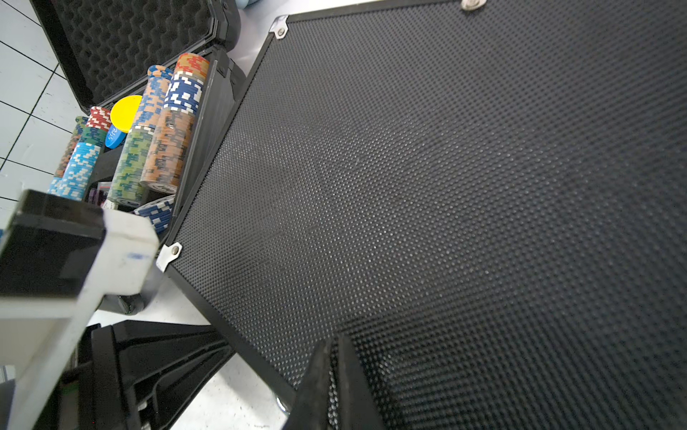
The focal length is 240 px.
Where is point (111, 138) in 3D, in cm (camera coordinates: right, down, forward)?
(-28.5, -9.0, 30.7)

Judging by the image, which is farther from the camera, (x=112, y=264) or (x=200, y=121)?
(x=200, y=121)

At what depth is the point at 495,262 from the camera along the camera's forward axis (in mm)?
84

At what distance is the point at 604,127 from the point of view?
7.9 centimetres

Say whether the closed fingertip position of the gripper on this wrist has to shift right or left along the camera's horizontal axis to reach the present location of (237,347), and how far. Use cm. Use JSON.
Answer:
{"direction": "left", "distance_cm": 5.1}

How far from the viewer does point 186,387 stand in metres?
0.164

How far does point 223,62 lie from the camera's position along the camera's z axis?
0.831ft

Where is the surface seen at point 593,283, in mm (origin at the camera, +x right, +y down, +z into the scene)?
(77, 19, 72)

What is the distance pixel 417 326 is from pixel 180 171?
0.230 metres

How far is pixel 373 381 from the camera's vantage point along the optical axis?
92 mm

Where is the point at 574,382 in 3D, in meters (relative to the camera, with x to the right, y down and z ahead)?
(0.069, 0.045, 0.069)

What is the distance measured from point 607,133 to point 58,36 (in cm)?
62.0

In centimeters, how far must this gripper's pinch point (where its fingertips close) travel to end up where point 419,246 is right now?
5.1

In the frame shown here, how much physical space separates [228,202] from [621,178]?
18.2 centimetres

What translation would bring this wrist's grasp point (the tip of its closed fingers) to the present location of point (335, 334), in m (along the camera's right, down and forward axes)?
(-0.001, -0.003, 0.007)

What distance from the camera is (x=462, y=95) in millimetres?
105

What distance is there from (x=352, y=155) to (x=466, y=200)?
56mm

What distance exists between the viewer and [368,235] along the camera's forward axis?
10.8 centimetres

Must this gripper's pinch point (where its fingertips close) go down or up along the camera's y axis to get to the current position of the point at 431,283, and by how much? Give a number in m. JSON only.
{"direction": "up", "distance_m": 0.026}

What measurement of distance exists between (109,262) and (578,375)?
170mm

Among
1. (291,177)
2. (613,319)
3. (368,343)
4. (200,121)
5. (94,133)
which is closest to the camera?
(613,319)

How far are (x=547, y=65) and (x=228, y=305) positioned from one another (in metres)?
0.178

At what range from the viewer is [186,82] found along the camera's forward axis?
23.5 cm

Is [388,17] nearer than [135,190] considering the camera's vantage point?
Yes

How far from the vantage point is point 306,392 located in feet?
0.218

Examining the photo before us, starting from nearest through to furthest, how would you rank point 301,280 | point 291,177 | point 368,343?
point 368,343
point 301,280
point 291,177

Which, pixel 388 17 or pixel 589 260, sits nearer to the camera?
pixel 589 260
